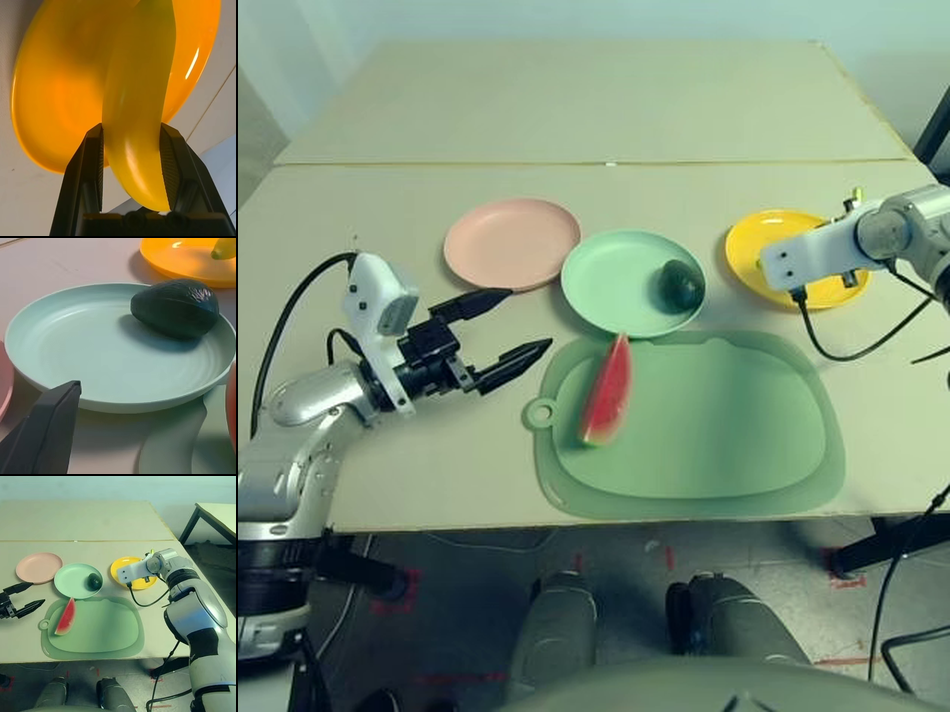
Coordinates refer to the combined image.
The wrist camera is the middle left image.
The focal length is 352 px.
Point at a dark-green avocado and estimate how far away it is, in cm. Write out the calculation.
Location: (175, 308)
Endpoints: (130, 309), (218, 309)
Span in pixels = 218 - 130 = 88 px
Actual span ≈ 8.2 cm
Depth = focal length * actual span / span in pixels = 352 * 8.2 / 88 = 32.8 cm
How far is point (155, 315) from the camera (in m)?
0.314
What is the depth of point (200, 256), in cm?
48.0
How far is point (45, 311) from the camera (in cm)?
32.4
